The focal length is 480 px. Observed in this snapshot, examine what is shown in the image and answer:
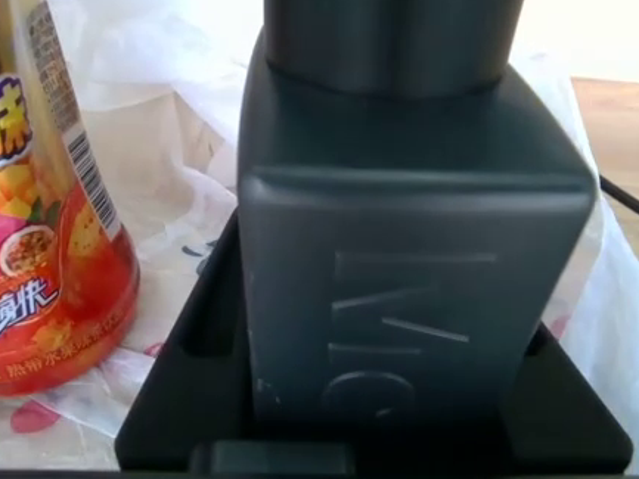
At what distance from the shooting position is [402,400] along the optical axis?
0.232 ft

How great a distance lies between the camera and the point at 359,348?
2.51 inches

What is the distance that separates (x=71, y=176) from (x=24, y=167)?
0.016m

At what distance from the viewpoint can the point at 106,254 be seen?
5.55 inches

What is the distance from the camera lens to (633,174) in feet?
0.843

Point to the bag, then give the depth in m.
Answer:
(179, 68), 0.204 m

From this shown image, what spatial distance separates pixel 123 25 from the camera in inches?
7.61

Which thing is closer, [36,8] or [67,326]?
[36,8]

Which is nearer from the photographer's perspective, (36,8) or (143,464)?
(143,464)

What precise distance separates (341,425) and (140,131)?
0.167 m

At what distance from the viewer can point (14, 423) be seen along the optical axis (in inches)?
5.32

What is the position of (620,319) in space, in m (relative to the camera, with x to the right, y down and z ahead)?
(0.072, 0.019, 0.118)

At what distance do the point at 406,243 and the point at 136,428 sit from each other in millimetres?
47

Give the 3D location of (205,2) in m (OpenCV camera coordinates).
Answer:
(-0.048, -0.100, 0.204)

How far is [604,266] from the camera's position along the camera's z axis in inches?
4.98

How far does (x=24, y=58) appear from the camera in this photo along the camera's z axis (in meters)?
0.100

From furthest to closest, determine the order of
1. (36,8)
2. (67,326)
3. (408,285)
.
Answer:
1. (67,326)
2. (36,8)
3. (408,285)

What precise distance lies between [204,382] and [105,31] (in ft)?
0.556
